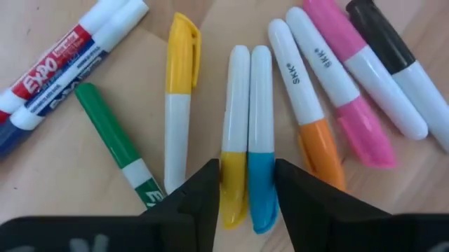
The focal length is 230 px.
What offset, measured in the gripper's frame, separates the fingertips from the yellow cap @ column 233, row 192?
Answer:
6 mm to the left; 9 mm down; 9 mm back.
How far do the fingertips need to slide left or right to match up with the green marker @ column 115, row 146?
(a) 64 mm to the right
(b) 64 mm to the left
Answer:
(b)
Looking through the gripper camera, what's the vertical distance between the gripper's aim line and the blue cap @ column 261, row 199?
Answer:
10 mm down.
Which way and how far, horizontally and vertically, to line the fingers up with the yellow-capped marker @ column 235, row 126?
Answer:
6 mm to the left; 19 mm up.
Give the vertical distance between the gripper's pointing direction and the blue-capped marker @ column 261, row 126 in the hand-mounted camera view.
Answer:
20 mm up.
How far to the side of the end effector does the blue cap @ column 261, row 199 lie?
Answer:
6 mm to the right.
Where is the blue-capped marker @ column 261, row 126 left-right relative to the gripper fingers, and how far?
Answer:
6 mm to the right.
